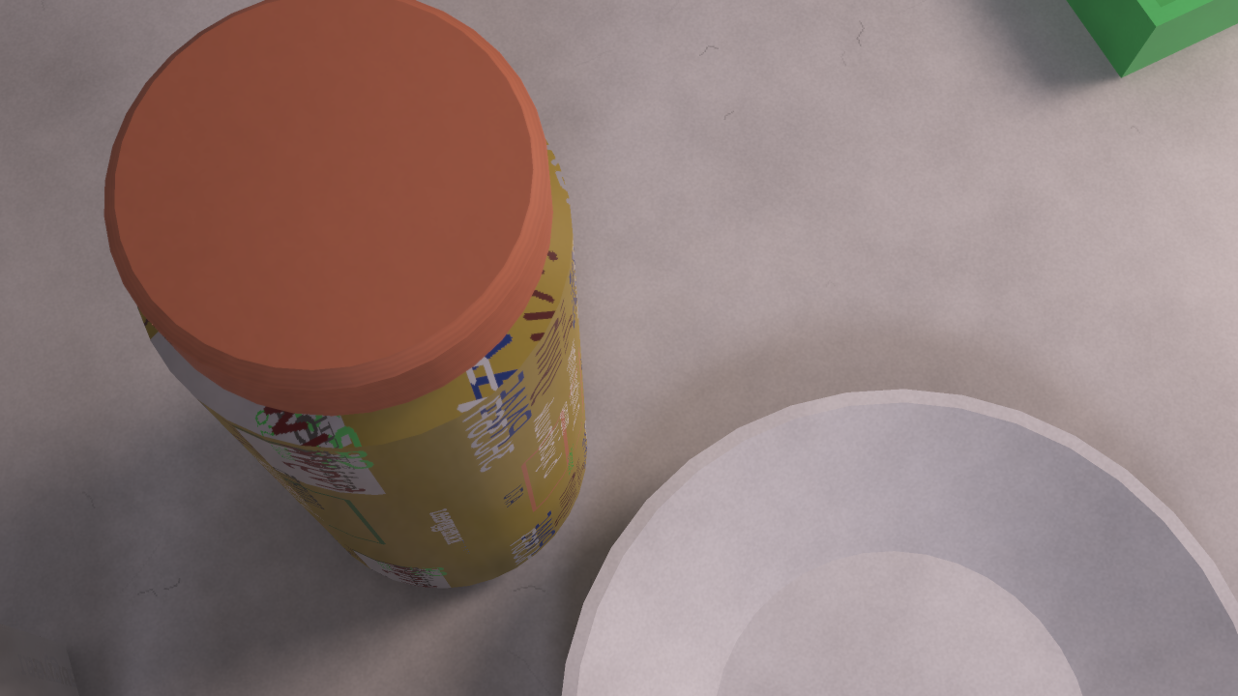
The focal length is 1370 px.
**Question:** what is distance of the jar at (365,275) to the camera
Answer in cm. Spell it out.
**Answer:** Seventeen centimetres

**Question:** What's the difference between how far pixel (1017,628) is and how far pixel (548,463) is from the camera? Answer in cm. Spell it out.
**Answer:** Five centimetres

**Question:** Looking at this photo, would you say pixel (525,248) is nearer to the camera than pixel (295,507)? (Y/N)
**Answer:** Y

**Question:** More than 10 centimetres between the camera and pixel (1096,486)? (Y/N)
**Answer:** Y

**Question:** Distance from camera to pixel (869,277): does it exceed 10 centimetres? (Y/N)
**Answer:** Y

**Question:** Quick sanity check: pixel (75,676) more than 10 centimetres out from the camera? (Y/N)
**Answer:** Y

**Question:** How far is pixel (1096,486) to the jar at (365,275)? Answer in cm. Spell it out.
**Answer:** Eighteen centimetres

